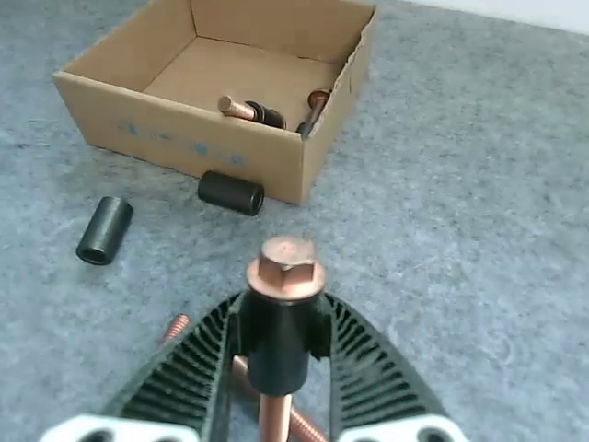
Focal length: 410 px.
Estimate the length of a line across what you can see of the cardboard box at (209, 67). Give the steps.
Actual size ≈ 16.2 cm
Opposite edges: (107, 36), (348, 111)
Size in pixels = √((348 - 107)² + (111 - 36)²) = 252 px
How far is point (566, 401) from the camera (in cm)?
17.6
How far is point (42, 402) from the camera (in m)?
0.176
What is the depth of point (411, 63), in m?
0.332
